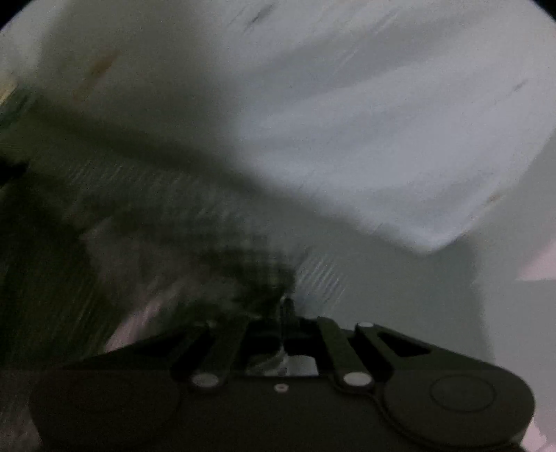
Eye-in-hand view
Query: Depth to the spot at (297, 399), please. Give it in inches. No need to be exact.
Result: About 2 in from the camera.
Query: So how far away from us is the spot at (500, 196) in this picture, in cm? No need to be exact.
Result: It's 35 cm away.
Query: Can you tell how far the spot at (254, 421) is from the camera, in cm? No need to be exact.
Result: About 4 cm.
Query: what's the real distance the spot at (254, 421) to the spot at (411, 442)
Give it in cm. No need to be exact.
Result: It's about 3 cm.
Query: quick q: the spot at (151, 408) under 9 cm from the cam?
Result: Yes.
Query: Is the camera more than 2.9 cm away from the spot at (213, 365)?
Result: Yes.
